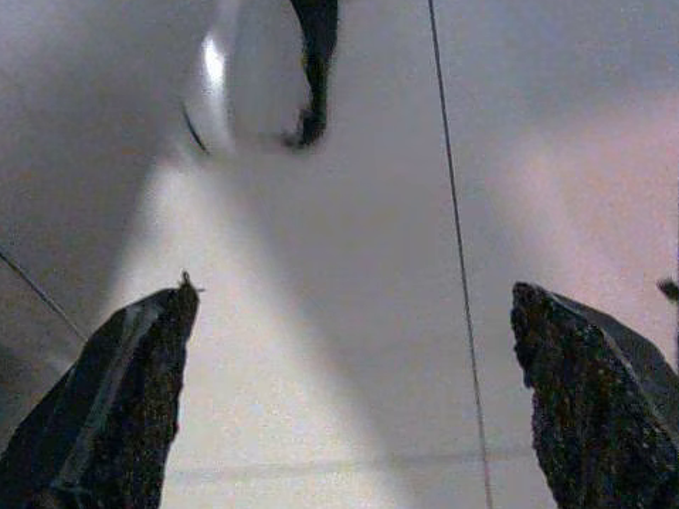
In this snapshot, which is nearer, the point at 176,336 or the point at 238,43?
the point at 176,336

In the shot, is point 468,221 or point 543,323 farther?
point 468,221

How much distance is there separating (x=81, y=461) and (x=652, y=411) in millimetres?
72

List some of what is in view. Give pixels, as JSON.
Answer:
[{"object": "floor tiles", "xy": [332, 261]}]

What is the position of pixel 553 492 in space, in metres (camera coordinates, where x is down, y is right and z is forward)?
(0.040, 0.036, 0.100)

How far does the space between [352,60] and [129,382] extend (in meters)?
0.539

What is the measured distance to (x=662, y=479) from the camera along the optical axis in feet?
0.241

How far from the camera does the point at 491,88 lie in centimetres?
58.7

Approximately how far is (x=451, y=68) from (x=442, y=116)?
0.160 ft

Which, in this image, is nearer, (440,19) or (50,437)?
(50,437)

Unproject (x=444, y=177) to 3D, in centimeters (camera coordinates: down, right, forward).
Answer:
(-8.3, 11.3, 62.8)

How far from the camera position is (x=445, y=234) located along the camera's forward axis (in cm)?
66.4

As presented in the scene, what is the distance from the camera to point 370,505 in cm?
84.1

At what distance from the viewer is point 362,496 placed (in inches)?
32.97

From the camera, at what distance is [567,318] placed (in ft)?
0.322

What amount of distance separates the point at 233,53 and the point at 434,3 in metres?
0.374

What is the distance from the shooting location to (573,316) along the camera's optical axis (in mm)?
97

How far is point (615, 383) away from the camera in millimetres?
84
